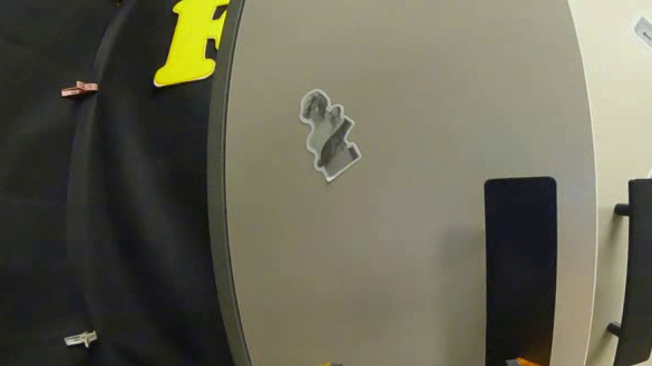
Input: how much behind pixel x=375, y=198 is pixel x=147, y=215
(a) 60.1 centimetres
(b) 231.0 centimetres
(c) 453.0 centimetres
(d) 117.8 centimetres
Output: a
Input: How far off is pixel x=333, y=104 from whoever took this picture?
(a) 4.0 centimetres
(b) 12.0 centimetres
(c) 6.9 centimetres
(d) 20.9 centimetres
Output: d
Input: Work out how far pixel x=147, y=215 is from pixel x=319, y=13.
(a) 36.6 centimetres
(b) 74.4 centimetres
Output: b
